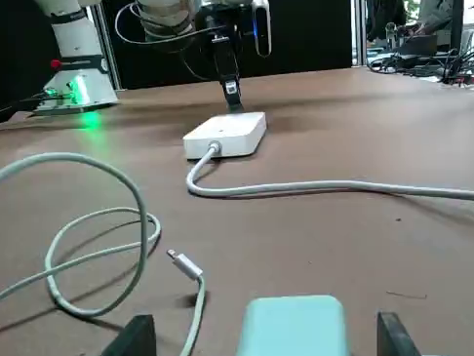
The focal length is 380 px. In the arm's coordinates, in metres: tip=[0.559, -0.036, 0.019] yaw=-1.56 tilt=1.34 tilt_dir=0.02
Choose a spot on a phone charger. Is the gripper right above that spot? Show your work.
Phone charger: pixel (291, 349)
Going straight down, the gripper lands at: (269, 317)
Offset right in the picture ≈ 0.010 m
Offset up in the picture ≈ -0.024 m
Picture right, in the arm's axes = (cos(yaw), sin(yaw)) = (cos(-1.56), sin(-1.56)) = (0.011, -1.000)
Picture up, in the arm's axes = (-sin(yaw), cos(yaw)) = (1.000, 0.011)
Move = offset right × picture right + offset up × picture up = 0.010 × (0.011, -1.000) + (-0.024) × (1.000, 0.011) = (-0.024, -0.010) m
New position = tip + move = (0.559, -0.036) + (-0.024, -0.010) = (0.535, -0.046) m
Distance to move = √((-0.024)² + (-0.010)²) = 0.026 m
Lined up (within 0.02 m)? 0.026 ≥ 0.02, so no
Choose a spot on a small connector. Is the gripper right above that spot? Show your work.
Small connector: pixel (186, 263)
Going straight down, the gripper lands at: (269, 317)
Offset right in the picture ≈ -0.049 m
Offset up in the picture ≈ 0.056 m
Picture right, in the arm's axes = (cos(yaw), sin(yaw)) = (cos(-1.56), sin(-1.56)) = (0.011, -1.000)
Picture up, in the arm's axes = (-sin(yaw), cos(yaw)) = (1.000, 0.011)
Move = offset right × picture right + offset up × picture up = -0.049 × (0.011, -1.000) + 0.056 × (1.000, 0.011) = (0.055, 0.050) m
New position = tip + move = (0.559, -0.036) + (0.055, 0.050) = (0.614, 0.014) m
Distance to move = √(0.055² + 0.050²) = 0.074 m
Lined up (within 0.02 m)? 0.074 ≥ 0.02, so no
